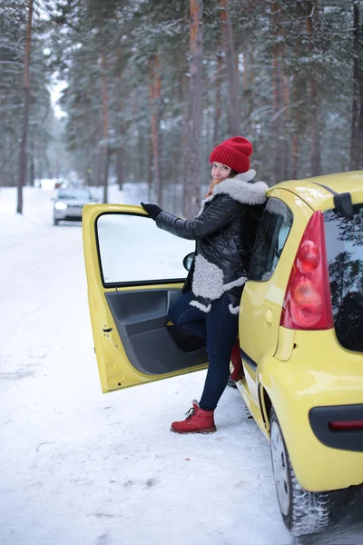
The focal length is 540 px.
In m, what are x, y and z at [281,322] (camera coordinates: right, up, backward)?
(0.47, -0.24, -2.55)

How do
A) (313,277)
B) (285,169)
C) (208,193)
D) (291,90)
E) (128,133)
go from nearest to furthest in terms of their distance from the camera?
(313,277), (208,193), (291,90), (285,169), (128,133)

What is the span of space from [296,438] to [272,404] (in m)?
0.25

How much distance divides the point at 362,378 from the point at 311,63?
13.2m

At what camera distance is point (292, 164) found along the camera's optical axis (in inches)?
1240

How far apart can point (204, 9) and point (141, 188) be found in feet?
105

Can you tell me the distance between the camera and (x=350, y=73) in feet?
45.1

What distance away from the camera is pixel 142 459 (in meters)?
3.50

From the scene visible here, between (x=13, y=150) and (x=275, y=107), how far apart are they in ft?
134

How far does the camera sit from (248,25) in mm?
15227

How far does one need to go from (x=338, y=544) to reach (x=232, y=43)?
56.3 feet

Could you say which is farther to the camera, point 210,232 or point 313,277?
point 210,232

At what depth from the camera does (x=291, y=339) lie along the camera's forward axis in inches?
96.5

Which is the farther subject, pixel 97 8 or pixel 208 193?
pixel 97 8

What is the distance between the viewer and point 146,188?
160 ft

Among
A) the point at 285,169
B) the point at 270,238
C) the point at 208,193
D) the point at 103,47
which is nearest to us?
the point at 270,238

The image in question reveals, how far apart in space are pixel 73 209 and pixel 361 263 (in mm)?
24206

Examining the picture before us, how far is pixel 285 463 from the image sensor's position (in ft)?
8.40

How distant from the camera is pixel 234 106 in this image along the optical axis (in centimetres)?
1830

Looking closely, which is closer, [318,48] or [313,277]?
[313,277]

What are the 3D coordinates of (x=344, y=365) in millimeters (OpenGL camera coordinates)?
(710, -405, -2354)

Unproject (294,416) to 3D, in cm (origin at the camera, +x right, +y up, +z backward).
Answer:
(49, -62, -234)

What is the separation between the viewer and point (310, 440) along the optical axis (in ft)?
7.52
